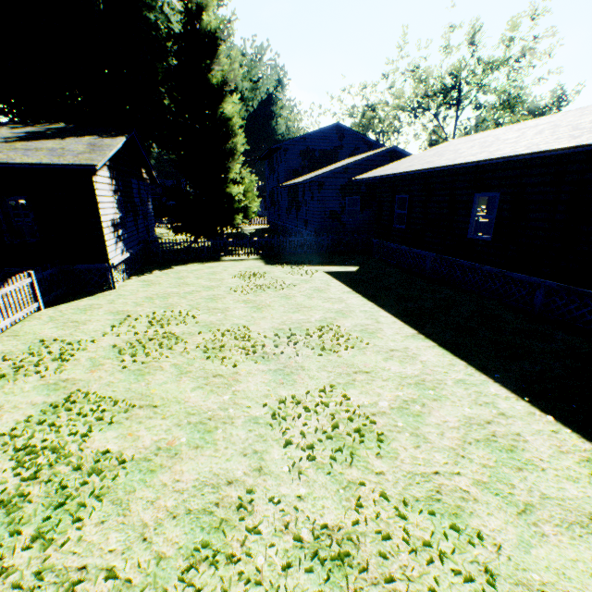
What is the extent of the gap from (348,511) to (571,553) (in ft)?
7.18

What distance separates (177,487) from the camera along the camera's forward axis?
12.0 ft

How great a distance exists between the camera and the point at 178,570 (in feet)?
9.29

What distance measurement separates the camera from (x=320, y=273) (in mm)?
14266

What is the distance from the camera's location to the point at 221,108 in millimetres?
18828

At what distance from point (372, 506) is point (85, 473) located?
140 inches

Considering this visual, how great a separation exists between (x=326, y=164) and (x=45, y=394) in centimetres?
2884

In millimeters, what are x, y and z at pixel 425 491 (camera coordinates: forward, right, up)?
(3582, 1562, -2367)

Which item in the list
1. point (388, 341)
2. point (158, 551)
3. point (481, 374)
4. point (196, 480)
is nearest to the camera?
point (158, 551)

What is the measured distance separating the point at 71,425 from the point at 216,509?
9.64 ft

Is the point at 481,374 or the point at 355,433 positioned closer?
the point at 355,433

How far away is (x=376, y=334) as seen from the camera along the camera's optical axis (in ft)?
25.5

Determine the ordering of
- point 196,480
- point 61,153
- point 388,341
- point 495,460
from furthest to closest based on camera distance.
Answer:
point 61,153 > point 388,341 > point 495,460 > point 196,480

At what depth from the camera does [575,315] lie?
8.11 meters

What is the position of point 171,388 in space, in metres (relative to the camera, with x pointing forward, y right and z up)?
(5.59, -2.35, -1.74)

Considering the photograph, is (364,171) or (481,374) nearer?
(481,374)

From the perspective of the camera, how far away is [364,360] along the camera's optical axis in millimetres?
6520

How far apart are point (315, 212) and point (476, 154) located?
1135 centimetres

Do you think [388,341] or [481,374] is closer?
[481,374]

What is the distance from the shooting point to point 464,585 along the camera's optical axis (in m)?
2.71

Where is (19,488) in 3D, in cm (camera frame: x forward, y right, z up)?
(364, -340, -237)

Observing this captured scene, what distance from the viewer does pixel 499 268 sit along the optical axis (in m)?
10.1

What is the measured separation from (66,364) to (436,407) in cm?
749
